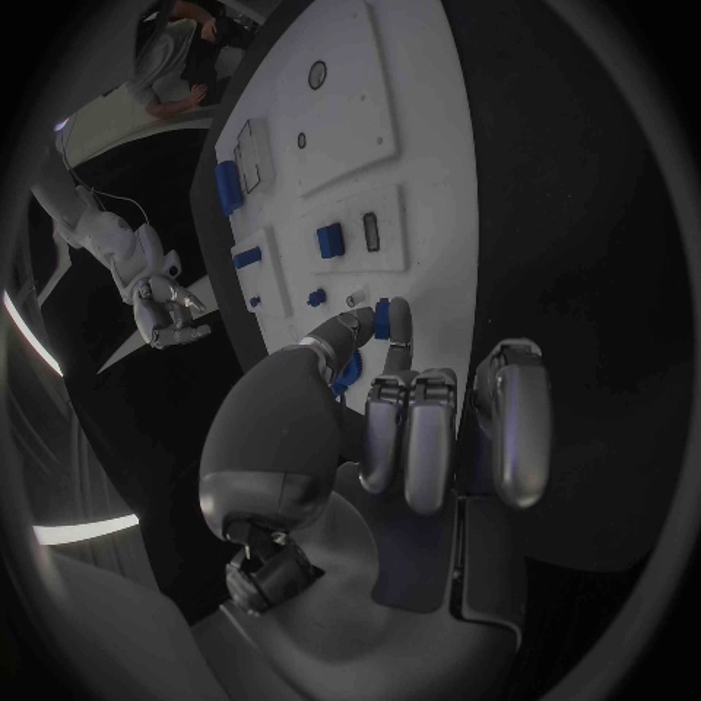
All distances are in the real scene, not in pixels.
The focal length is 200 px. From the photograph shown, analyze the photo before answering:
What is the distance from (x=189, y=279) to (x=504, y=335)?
171.5 centimetres

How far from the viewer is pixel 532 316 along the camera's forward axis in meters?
0.102

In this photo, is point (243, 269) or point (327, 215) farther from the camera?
point (243, 269)

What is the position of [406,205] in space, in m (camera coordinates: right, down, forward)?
(0.037, -0.084, 0.124)

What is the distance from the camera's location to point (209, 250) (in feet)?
1.506

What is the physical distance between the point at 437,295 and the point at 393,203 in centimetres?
6.2

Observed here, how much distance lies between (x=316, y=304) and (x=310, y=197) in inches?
3.60

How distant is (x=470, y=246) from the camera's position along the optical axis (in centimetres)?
10.9

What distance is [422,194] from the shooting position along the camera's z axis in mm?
114

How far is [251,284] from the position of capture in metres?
0.301

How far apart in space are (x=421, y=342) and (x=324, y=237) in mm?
107

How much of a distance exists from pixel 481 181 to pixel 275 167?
0.691 feet

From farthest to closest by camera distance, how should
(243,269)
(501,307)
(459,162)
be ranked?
(243,269) → (501,307) → (459,162)

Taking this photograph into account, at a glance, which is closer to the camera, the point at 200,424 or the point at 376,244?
the point at 376,244

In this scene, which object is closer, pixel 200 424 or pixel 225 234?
pixel 225 234

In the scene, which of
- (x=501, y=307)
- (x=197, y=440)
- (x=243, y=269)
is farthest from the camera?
(x=197, y=440)

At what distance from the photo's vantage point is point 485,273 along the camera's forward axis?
0.114m

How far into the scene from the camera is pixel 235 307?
465 mm

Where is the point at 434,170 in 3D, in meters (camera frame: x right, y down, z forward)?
(0.051, -0.094, 0.102)

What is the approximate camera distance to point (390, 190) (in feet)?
0.387

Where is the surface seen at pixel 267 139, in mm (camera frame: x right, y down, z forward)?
(-101, -199, 167)

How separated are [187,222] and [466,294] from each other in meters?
1.686

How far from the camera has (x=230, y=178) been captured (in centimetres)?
21.4
